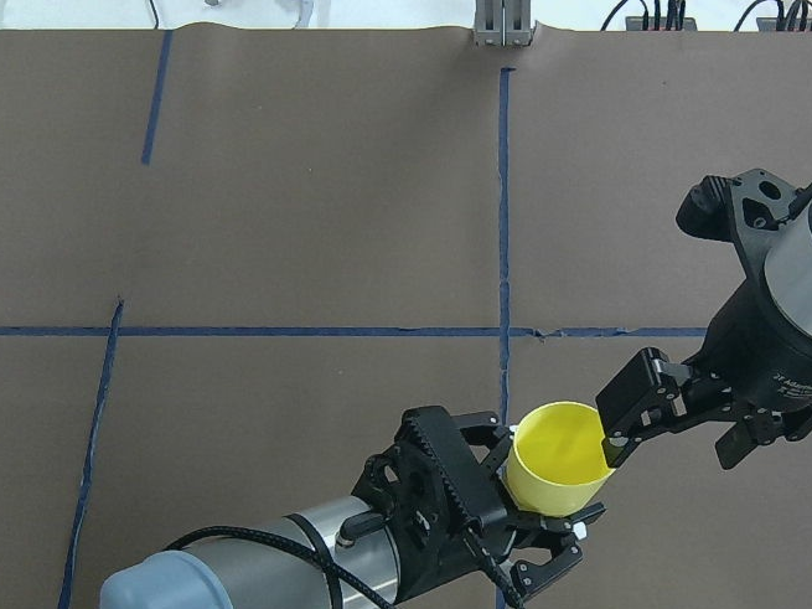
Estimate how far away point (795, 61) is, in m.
1.026
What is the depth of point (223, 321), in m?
0.896
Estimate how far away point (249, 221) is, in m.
0.940
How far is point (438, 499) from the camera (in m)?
0.480
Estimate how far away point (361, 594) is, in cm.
50.3
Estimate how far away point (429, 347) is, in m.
0.891
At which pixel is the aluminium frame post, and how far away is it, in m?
(501, 17), 0.991 m
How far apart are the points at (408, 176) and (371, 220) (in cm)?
7.2
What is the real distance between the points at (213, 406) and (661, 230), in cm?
50.3
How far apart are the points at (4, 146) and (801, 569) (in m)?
0.971
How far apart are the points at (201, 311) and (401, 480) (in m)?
0.501
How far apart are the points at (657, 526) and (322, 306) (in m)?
0.410
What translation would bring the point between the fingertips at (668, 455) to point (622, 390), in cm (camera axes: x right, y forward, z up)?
-4.1, -8.3, 4.1
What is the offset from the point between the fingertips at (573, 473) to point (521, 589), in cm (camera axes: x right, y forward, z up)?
-3.9, -8.9, -7.2
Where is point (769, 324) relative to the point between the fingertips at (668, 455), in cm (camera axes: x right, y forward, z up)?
2.8, -14.8, 7.2
